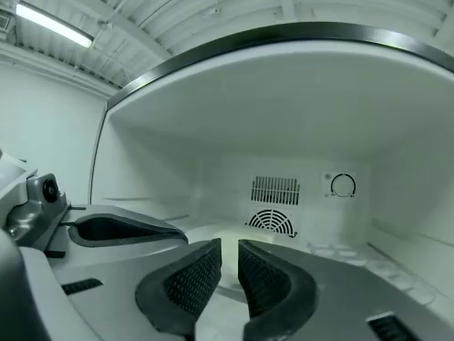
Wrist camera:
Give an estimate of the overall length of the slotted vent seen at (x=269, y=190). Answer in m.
0.093
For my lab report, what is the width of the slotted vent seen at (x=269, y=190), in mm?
50
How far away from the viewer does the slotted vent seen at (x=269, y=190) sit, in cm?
26.2
